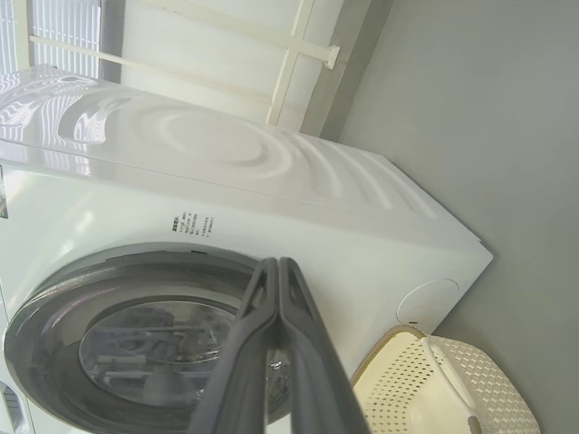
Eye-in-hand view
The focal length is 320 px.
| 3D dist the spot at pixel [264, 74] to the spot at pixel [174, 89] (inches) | 15 |
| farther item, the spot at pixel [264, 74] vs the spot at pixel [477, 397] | spot at pixel [264, 74] |
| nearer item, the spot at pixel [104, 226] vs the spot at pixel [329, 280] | spot at pixel [104, 226] |
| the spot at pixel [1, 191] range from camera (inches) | 14 |
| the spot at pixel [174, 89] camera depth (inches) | 53 |
